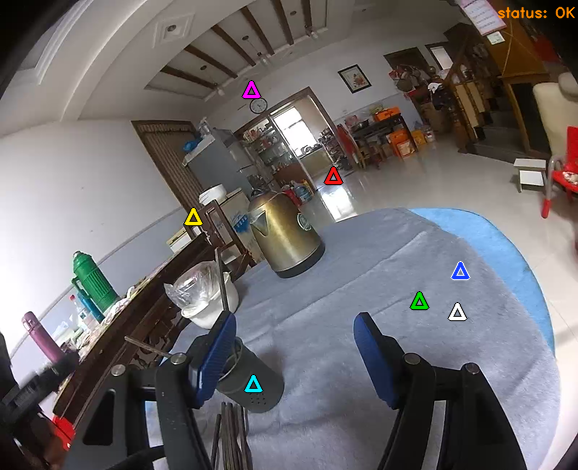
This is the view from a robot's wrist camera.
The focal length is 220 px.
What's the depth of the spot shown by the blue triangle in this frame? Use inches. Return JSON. {"result_in": 10.6}
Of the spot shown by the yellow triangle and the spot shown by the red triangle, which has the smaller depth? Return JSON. {"result": "spot shown by the yellow triangle"}
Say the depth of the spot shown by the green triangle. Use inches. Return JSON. {"result_in": 11.3}
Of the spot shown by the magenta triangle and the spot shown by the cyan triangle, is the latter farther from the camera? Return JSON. {"result": false}
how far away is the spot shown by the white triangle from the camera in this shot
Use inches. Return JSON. {"result_in": 9.0}
